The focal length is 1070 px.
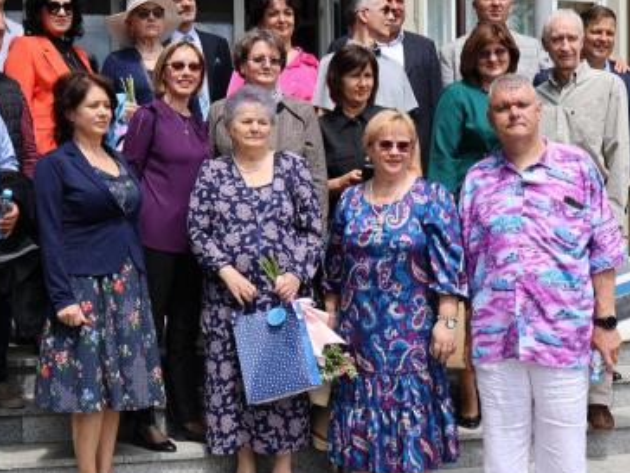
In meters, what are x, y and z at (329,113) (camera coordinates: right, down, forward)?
(0.07, -0.55, 4.83)

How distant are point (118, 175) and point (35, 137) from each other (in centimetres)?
76

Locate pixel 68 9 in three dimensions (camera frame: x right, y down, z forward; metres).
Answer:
(-1.14, -1.05, 4.88)

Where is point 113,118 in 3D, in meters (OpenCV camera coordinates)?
(-0.90, -0.53, 4.73)

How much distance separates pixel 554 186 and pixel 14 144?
7.45ft

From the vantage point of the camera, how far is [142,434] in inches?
178

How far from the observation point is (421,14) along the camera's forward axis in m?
11.5

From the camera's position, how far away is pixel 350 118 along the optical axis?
15.7ft

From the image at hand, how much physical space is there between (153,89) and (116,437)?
1.52m

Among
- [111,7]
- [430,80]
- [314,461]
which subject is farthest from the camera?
[111,7]

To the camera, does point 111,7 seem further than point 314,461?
Yes

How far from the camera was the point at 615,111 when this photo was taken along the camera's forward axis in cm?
524

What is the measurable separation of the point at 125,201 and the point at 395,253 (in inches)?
41.8

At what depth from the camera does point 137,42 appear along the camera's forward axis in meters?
5.13

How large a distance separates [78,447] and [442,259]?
5.18 ft

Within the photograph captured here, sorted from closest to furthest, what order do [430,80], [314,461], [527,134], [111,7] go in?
1. [527,134]
2. [314,461]
3. [430,80]
4. [111,7]

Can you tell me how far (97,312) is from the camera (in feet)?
13.2

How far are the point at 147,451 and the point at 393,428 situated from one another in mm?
1082

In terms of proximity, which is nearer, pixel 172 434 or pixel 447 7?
pixel 172 434

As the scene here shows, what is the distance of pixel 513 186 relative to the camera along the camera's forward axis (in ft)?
13.2

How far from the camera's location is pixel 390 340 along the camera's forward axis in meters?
4.16

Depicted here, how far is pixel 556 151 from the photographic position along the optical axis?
13.3ft

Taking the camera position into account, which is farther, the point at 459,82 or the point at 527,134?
the point at 459,82
